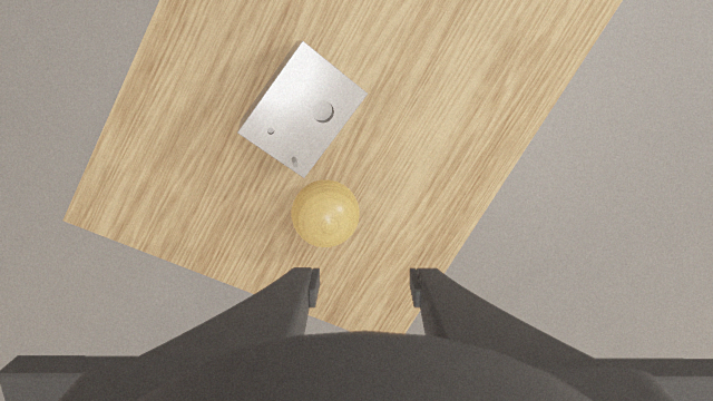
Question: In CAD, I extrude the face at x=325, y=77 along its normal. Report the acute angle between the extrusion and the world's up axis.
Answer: roughly 0°

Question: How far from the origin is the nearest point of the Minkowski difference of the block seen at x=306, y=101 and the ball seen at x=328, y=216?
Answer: roughly 1.8cm

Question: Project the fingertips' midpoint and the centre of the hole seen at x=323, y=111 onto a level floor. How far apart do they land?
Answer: roughly 2.3cm

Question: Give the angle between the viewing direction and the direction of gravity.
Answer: roughly 22°

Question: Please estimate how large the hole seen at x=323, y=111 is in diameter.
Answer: roughly 1.9cm

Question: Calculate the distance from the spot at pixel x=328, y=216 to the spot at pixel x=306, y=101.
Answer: roughly 10.5cm

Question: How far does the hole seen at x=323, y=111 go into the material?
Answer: roughly 1.2cm

